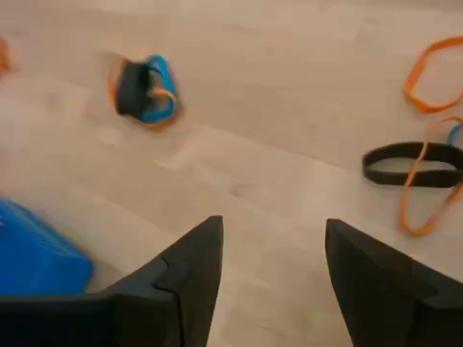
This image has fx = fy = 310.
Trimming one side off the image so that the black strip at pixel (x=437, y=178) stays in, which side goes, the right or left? left
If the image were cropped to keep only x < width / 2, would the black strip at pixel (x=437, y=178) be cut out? yes
